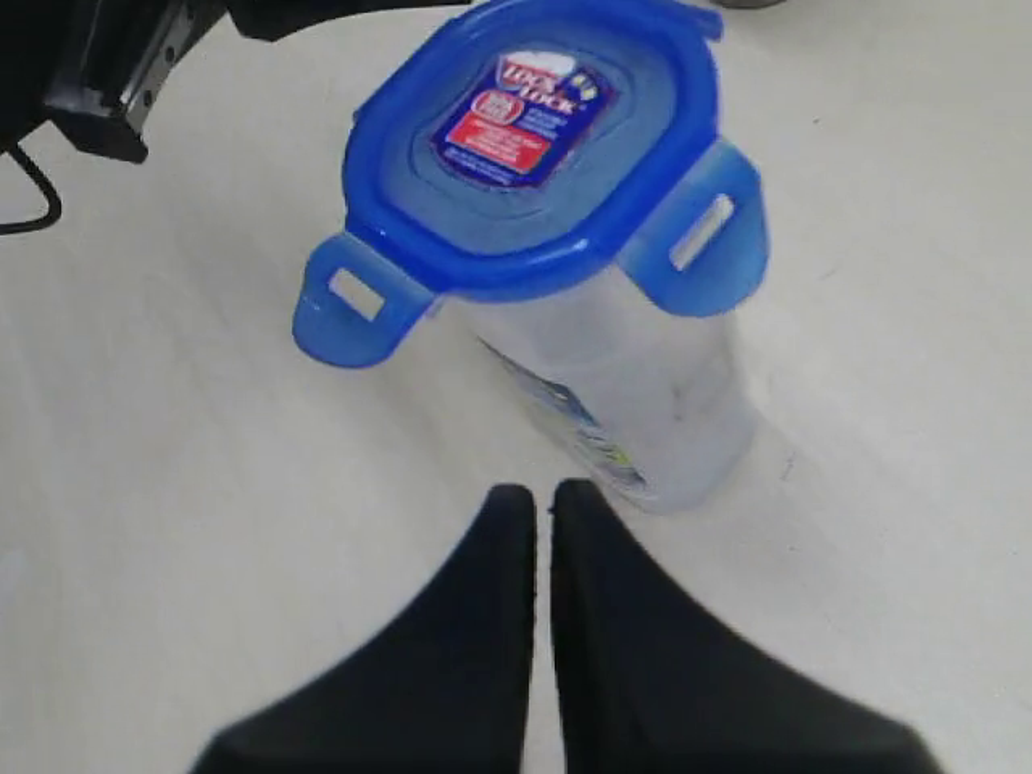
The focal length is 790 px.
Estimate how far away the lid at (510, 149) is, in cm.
16.6
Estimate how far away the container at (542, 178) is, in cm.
16.9
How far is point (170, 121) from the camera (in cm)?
56.7
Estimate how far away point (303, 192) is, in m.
0.479
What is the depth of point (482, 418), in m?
0.359
